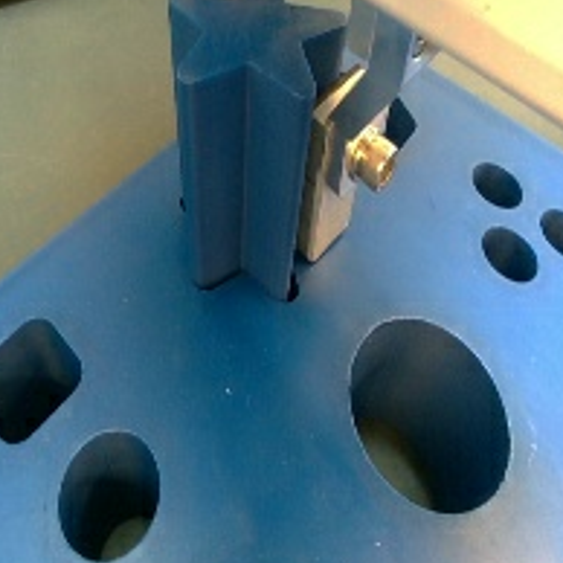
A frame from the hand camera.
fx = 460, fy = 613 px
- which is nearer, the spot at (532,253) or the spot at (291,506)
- From the camera's viewpoint, the closer of the spot at (532,253) and the spot at (291,506) is the spot at (291,506).
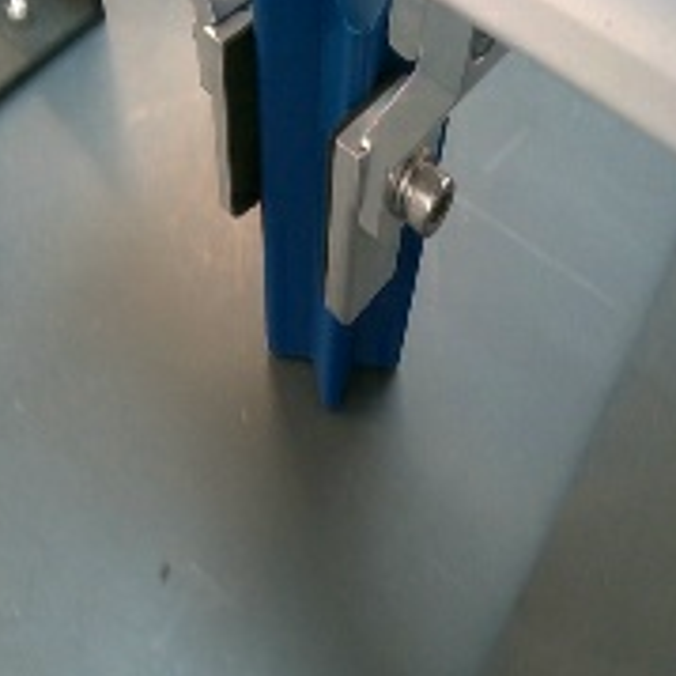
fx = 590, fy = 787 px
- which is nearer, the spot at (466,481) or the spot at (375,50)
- From the camera's viewpoint, the closer of the spot at (466,481) and the spot at (375,50) is the spot at (375,50).
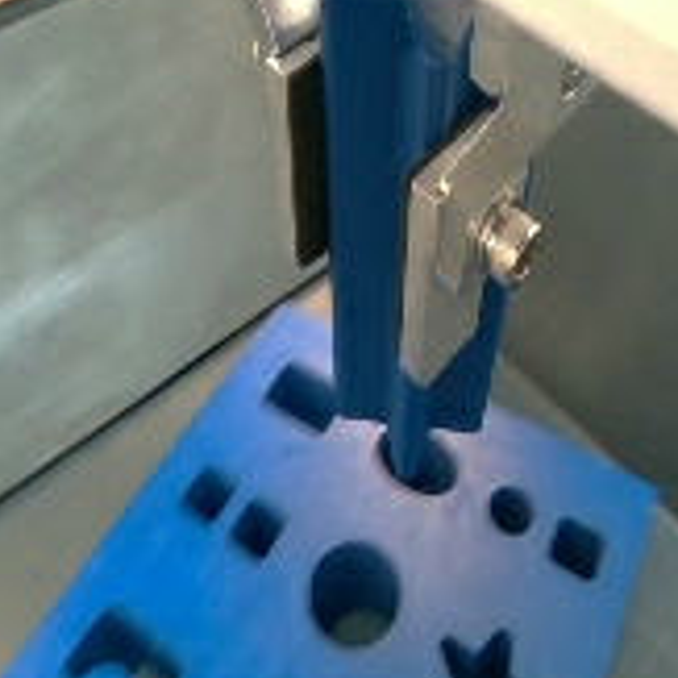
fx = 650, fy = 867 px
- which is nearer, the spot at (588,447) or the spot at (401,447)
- From the camera's viewpoint, the closer of the spot at (588,447) and the spot at (401,447) is the spot at (401,447).
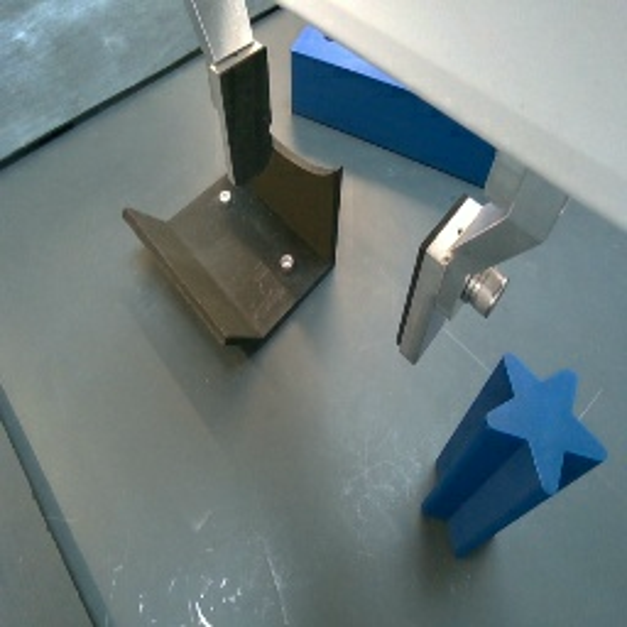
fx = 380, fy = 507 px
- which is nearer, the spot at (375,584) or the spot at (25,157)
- From the camera's viewpoint, the closer of the spot at (375,584) and the spot at (25,157) is the spot at (375,584).
